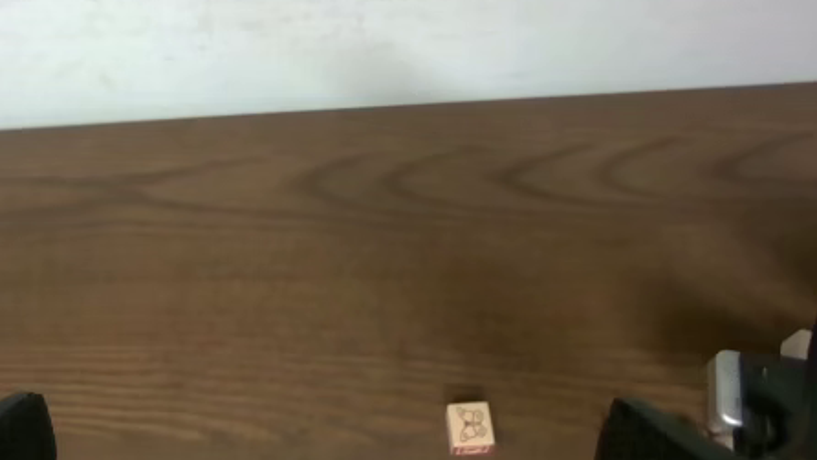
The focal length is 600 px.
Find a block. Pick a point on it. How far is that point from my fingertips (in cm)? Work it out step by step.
Where the fingertips would meet: pixel (314, 425), depth ≈ 9.5 cm
Block: pixel (468, 415), depth ≈ 43.6 cm
Forward = object depth - fingertip depth = 43.6 - 9.5 = 34.1 cm
Right of the fingertips ≈ 10.9 cm
Down from the fingertips ≈ 11.4 cm
Straight-line distance = √(forward² + right² + down²) = √(34.1² + 10.9² + 11.4²) = 37.6 cm
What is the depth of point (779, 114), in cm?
58.1
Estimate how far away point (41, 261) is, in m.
0.60
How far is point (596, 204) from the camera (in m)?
0.55
